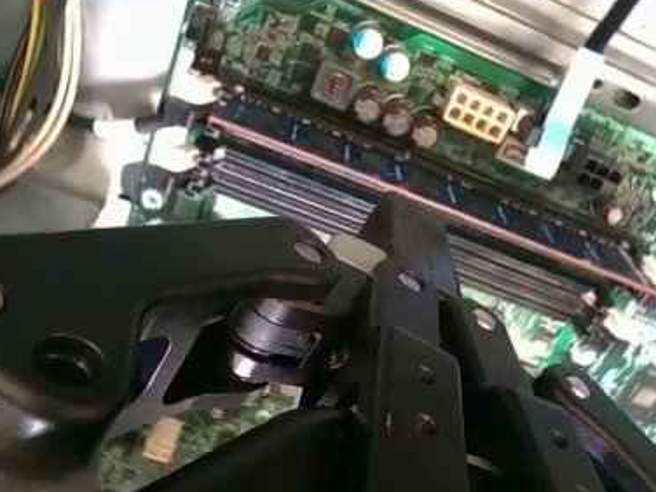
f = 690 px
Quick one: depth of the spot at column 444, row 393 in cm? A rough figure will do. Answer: 9
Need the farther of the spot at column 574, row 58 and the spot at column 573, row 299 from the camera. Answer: spot at column 573, row 299
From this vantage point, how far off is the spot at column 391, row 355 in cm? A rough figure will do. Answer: 9
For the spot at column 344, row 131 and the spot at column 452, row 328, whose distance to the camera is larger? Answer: spot at column 344, row 131
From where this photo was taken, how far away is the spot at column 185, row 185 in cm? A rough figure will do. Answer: 20
